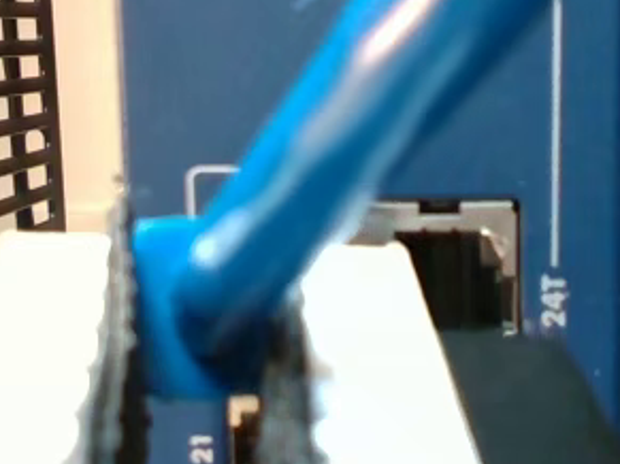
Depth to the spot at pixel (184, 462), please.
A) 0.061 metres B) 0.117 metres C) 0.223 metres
B
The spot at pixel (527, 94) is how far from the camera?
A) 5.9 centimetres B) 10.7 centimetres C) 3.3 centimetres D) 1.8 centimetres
B
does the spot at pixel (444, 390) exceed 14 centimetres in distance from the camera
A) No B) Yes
A
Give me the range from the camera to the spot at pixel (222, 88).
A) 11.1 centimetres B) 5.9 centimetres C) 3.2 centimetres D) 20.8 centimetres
A
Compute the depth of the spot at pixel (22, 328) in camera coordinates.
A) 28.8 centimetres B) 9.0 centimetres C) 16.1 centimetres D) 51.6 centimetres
B
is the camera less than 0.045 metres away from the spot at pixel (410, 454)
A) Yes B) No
B
